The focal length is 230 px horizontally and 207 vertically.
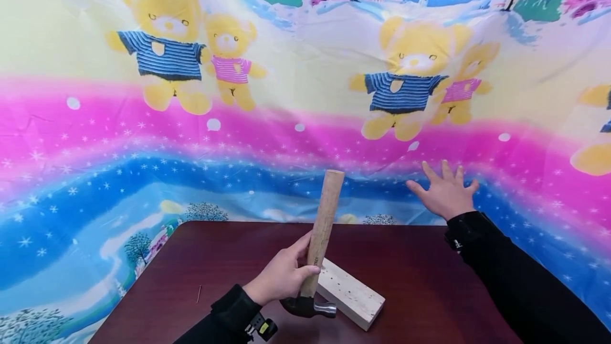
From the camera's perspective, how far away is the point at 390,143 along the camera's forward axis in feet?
2.171

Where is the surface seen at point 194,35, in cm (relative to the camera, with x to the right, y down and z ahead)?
(-27.1, -37.1, 55.2)

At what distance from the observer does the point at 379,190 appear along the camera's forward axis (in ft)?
2.611

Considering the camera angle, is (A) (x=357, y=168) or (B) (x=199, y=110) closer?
(B) (x=199, y=110)

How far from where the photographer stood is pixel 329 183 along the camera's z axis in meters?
0.395

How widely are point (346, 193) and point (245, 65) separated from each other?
1.762 feet

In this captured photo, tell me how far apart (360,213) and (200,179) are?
56.7cm

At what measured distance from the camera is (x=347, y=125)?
632mm

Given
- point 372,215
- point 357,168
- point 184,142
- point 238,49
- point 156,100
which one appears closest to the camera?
point 238,49

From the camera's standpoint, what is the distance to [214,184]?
721 mm

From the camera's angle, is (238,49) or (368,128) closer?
(238,49)

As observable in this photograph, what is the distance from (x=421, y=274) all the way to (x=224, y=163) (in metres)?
0.764

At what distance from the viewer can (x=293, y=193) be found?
769mm

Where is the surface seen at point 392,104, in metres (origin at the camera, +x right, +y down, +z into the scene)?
(0.222, -0.190, 0.572)

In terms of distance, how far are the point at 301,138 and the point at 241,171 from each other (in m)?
0.236

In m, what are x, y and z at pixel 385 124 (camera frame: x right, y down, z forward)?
(0.219, -0.143, 0.613)

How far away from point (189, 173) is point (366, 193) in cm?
59.1

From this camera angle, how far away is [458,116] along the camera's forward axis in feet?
2.121

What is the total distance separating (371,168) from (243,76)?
46.4 cm

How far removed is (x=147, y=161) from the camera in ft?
2.213

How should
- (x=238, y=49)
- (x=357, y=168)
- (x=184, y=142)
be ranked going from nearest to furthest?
1. (x=238, y=49)
2. (x=184, y=142)
3. (x=357, y=168)

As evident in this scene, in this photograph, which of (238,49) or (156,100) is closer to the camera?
(238,49)

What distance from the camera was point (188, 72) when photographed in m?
0.591
